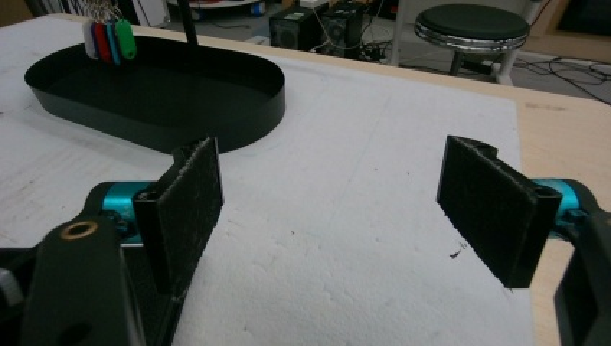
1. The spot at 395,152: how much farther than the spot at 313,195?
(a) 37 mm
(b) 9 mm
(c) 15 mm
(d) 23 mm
(a)
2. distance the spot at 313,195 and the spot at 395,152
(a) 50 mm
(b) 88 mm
(b)
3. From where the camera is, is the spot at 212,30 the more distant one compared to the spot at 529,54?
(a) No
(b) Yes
(b)
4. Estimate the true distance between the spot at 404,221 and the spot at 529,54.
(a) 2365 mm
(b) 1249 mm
(a)
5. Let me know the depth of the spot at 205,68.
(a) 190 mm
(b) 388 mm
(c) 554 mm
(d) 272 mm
(b)
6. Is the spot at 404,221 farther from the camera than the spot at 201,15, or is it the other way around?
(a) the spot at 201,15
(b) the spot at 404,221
(a)
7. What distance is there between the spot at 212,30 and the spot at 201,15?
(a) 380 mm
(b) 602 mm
(a)
